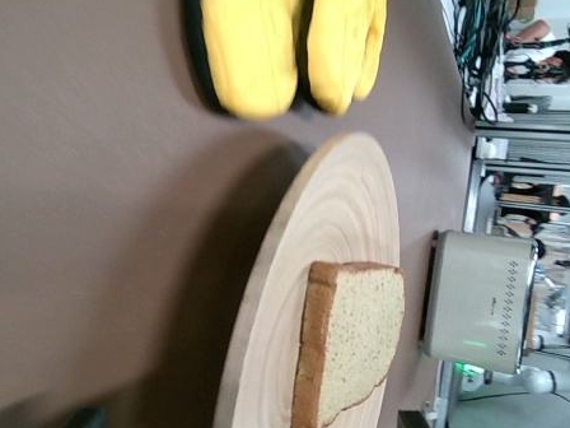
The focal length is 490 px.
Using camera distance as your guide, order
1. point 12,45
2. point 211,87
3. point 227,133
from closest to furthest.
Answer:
point 12,45 < point 211,87 < point 227,133

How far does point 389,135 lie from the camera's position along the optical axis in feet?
1.775

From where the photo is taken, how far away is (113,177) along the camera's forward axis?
6.92 inches

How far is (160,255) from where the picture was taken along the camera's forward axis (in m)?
0.204

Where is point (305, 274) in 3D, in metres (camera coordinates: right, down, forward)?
(0.012, 0.036, 0.289)

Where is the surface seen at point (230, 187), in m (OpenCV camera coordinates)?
(-0.027, -0.013, 0.249)

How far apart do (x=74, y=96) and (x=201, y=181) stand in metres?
0.077

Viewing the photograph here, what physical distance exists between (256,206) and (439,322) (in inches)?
29.60

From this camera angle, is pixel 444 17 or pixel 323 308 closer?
pixel 323 308

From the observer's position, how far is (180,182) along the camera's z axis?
21.0 cm

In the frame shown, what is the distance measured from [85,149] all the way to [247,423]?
160 millimetres

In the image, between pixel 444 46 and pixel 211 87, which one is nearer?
pixel 211 87

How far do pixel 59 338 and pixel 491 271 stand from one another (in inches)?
33.53

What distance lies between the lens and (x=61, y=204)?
0.157 m

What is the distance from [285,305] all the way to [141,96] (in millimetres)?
144

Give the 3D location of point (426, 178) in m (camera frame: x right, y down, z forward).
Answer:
(0.229, -0.056, 0.799)

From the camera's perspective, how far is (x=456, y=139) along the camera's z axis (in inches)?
43.42

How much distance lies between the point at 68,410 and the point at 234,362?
2.37 inches

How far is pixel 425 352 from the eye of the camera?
95.0 cm

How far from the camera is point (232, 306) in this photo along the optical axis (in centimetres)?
26.2

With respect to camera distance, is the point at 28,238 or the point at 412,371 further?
the point at 412,371

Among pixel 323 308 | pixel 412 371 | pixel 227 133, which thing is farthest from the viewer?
pixel 412 371

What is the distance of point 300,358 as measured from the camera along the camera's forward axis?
11.74 inches
